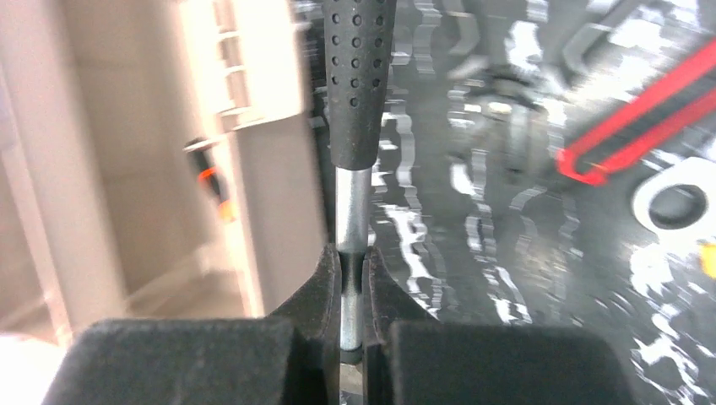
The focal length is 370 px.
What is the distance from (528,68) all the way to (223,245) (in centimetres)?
34.1

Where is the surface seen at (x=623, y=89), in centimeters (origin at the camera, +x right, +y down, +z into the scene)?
(15.2, -6.7, 20.7)

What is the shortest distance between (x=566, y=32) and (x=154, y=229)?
1.259 feet

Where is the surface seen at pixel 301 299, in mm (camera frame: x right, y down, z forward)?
(-14, 23, 90)

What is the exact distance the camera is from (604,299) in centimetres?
23.2

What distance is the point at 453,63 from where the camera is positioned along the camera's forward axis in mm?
252

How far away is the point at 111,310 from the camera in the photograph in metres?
0.280

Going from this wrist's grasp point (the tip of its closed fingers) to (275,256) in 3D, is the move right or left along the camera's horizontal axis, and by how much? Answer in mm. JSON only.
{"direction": "left", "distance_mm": 52}

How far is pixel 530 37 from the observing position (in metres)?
0.225

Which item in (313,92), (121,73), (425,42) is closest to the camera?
(425,42)

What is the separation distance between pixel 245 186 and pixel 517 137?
177 mm

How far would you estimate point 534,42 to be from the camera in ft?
0.737

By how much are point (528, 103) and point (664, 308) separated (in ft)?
0.485

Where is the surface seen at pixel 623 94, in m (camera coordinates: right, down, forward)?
(0.152, -0.064, 0.207)

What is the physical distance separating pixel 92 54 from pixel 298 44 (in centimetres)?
22.8

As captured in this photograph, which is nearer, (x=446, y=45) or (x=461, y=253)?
(x=446, y=45)

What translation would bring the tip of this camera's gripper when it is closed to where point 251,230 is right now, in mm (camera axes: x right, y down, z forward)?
(-64, -4, 76)

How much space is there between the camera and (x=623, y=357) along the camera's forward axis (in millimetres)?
233

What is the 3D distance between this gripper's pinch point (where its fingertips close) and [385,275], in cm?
4.2

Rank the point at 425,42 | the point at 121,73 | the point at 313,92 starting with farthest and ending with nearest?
the point at 121,73, the point at 313,92, the point at 425,42

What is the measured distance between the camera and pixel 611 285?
0.229m

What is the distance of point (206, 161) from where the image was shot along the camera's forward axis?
0.375 metres

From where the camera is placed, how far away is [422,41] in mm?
259

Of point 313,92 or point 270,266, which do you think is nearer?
point 270,266

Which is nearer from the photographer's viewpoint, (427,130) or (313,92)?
(427,130)

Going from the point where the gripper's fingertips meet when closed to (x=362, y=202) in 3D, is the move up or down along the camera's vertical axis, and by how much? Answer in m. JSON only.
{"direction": "up", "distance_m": 0.020}

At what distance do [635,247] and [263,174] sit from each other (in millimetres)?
233
